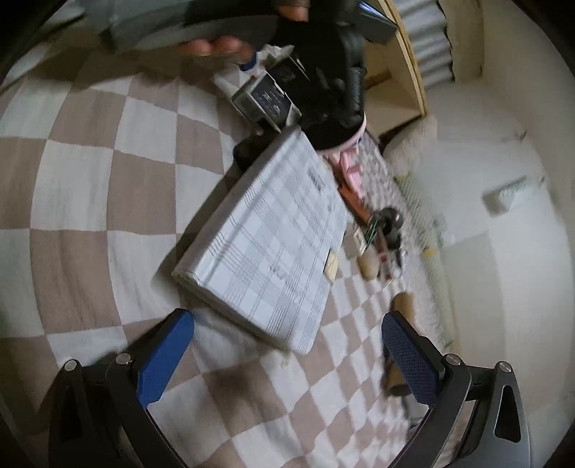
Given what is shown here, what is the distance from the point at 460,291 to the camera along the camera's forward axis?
0.91 meters

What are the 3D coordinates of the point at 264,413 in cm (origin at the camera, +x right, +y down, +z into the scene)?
(-1.4, 9.3, 9.9)

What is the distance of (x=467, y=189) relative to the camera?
0.86 m

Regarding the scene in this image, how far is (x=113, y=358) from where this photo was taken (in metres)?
0.06

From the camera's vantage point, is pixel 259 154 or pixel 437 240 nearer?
pixel 259 154

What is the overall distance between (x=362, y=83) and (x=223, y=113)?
109 mm

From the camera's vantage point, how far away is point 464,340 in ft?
2.86

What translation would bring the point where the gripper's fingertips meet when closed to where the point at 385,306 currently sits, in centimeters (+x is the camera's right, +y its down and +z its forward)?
(15.8, 6.1, 20.8)

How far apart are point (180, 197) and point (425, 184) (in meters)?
1.25

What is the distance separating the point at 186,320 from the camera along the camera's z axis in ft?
0.29

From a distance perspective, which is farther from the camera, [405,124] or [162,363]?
[405,124]

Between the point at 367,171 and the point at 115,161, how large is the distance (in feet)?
1.77

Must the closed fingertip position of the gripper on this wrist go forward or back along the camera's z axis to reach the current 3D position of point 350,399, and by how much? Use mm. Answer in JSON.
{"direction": "forward", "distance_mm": 37}

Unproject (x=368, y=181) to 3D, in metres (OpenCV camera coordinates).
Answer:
(0.190, -0.160, 0.495)

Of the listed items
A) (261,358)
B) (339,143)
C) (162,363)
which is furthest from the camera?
(339,143)

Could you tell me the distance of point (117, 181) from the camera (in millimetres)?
74

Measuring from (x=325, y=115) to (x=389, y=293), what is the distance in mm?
324

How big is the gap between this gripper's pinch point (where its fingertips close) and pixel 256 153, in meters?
0.12

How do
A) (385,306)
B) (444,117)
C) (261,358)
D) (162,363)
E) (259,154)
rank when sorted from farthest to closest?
(444,117)
(385,306)
(259,154)
(261,358)
(162,363)

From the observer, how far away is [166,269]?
0.09 metres

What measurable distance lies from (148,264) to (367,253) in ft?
1.00

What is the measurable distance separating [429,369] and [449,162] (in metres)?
1.28

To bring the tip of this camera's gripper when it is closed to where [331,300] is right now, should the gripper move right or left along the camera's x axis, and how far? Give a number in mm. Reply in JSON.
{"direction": "right", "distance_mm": 38}

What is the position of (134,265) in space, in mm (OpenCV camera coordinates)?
(-66, 7, 78)

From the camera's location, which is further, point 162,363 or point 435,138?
point 435,138

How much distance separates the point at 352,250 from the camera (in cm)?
29.7

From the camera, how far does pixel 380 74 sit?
2.364ft
